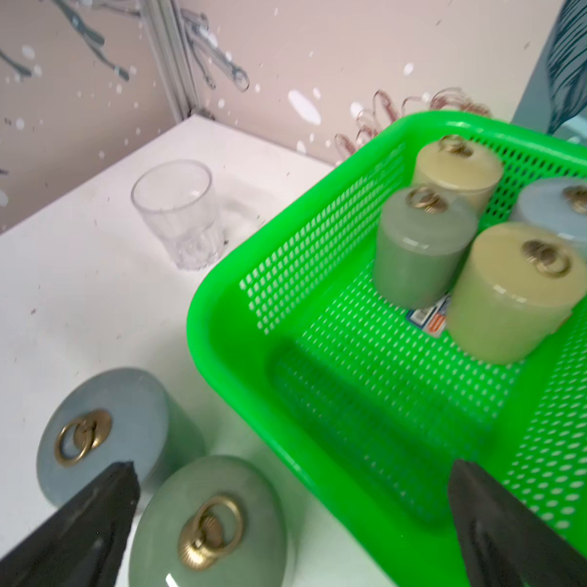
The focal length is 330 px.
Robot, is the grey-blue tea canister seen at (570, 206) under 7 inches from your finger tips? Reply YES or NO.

NO

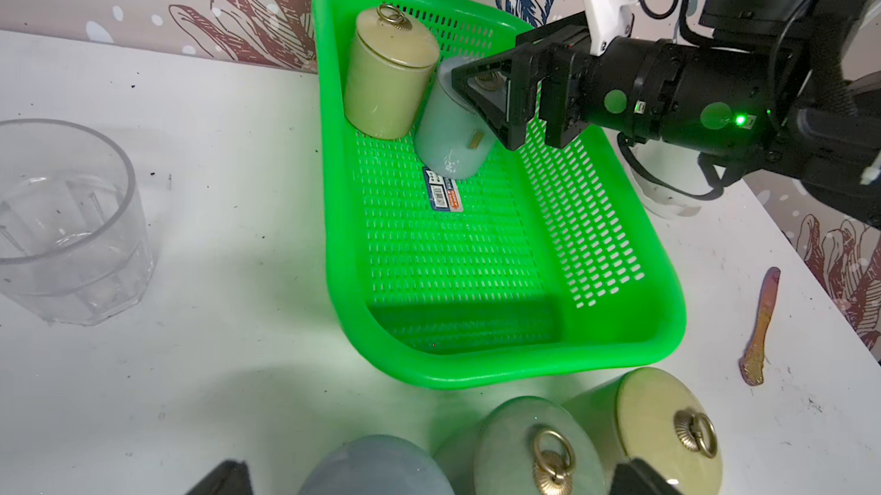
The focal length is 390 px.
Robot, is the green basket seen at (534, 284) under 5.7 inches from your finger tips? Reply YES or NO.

NO

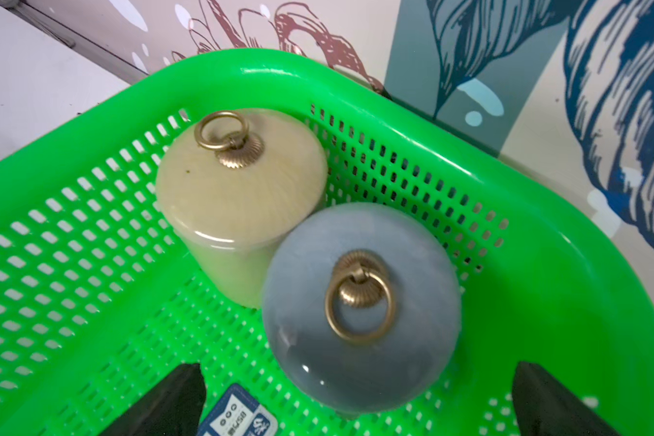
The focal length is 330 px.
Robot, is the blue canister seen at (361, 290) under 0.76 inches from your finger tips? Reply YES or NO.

NO

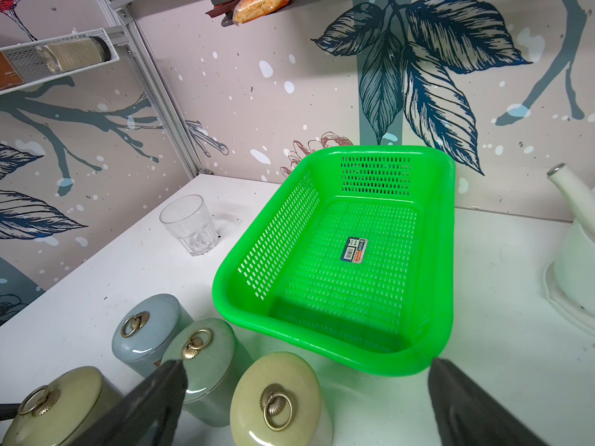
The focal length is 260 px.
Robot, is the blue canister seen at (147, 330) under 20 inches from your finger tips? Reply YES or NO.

YES

